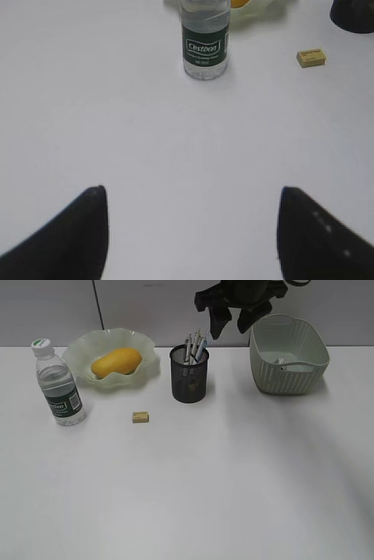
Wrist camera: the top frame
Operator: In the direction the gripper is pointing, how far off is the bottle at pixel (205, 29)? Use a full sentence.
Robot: Looking down the gripper's axis, the fingertips are behind the bottle at pixel (205, 29) by 33.2 cm.
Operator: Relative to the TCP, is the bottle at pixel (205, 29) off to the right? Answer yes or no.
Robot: yes
